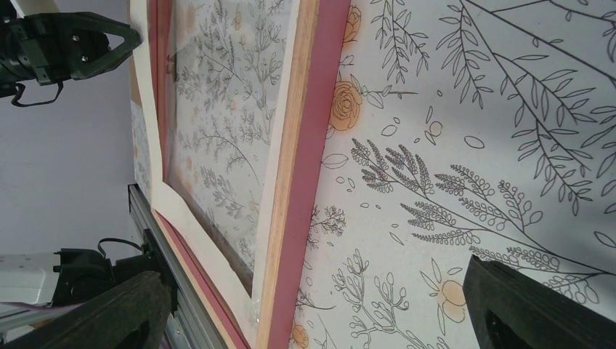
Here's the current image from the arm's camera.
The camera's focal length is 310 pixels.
Depth-wise, point (230, 84) or point (192, 100): which comes first? Tell me briefly.
Point (230, 84), by the look of it.
What's the camera depth reading for point (181, 110)? A rough figure will do. Tell me briefly.
39 cm.
How far away does point (414, 78) sit from the point where this was shot? A rough figure will do. Tell me briefly.
Somewhere near 13 cm.
What's the camera depth reading for point (525, 184)? A rough figure will do. Answer in a sentence.
It's roughly 10 cm from the lens.
